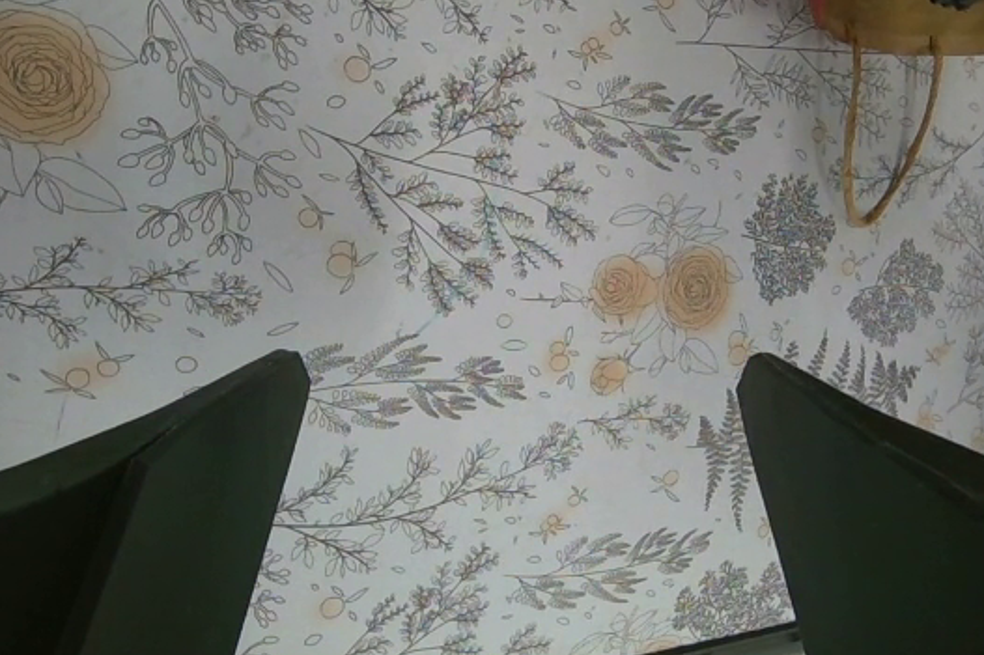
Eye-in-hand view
Which direction in the camera image, left or right, would you advise sending the gripper so it ends up nearer the beige handle at (872, 217)?

right

Pushing the beige handle at (872, 217) rightward: does that bring it nearer the image centre?

no

